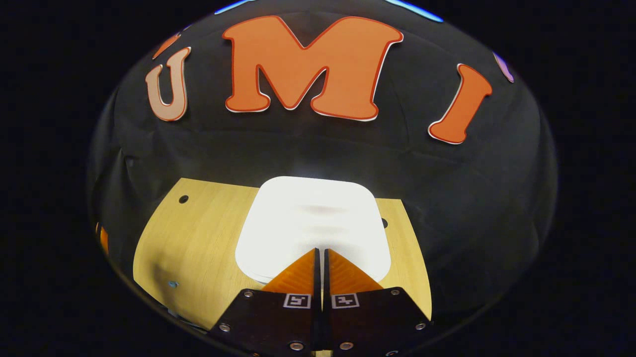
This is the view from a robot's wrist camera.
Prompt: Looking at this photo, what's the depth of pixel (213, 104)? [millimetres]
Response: 292

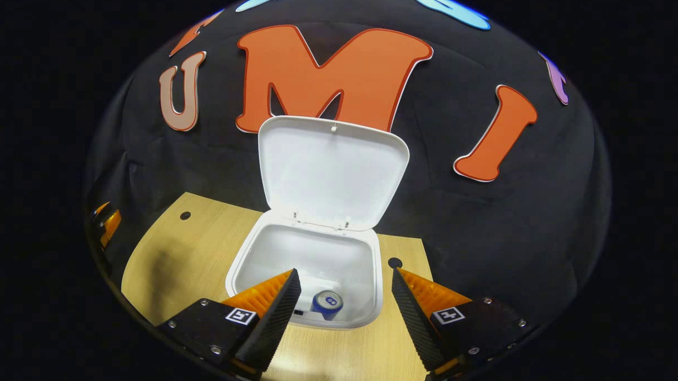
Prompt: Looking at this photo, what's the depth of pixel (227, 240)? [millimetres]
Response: 391

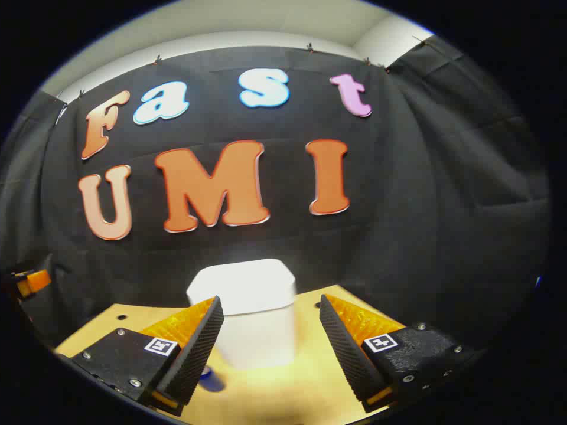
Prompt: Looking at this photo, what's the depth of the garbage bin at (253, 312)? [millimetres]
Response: 264

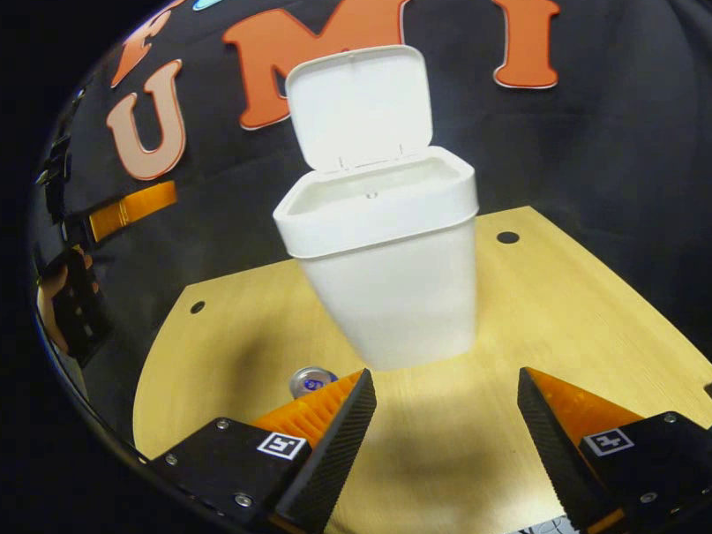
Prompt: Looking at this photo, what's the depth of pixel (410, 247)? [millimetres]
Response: 251

